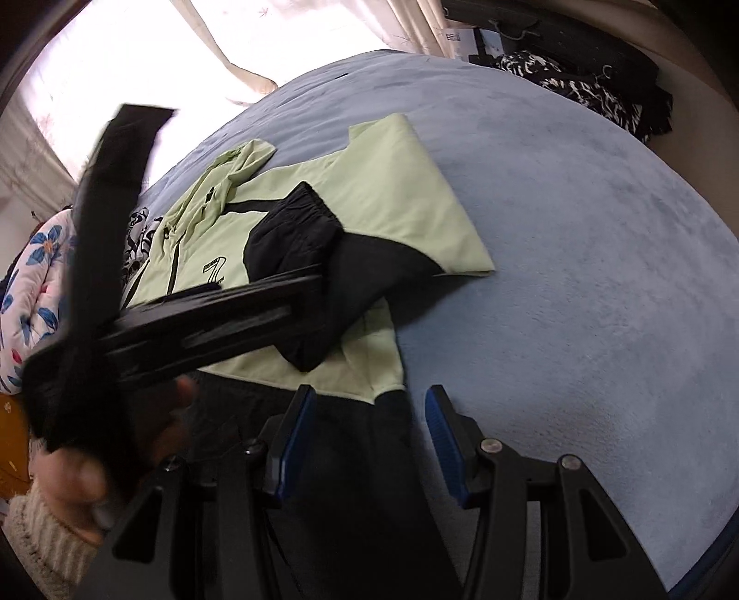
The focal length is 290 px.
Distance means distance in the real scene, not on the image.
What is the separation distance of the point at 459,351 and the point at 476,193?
0.462ft

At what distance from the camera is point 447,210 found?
172 mm

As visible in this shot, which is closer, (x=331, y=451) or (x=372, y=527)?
(x=372, y=527)

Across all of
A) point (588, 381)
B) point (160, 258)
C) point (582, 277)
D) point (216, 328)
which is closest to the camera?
point (216, 328)

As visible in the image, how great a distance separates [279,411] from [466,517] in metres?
0.123

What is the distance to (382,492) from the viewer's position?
0.110 metres

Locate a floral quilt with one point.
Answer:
(33, 286)

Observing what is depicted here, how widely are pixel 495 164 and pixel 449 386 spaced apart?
20.9cm

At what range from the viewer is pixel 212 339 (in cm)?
8.7

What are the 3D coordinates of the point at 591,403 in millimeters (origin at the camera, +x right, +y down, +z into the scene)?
(109, 42, 103)

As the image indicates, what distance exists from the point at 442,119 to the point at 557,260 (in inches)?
10.31

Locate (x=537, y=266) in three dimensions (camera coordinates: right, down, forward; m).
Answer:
(0.105, -0.032, 0.154)

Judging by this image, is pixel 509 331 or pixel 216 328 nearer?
pixel 216 328

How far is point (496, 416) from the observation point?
123mm

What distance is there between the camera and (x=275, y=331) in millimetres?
102

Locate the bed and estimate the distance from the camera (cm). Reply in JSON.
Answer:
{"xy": [577, 230], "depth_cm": 15.4}

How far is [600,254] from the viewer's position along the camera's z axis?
0.139m

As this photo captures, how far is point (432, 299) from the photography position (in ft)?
0.565

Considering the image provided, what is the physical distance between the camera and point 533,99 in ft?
0.848
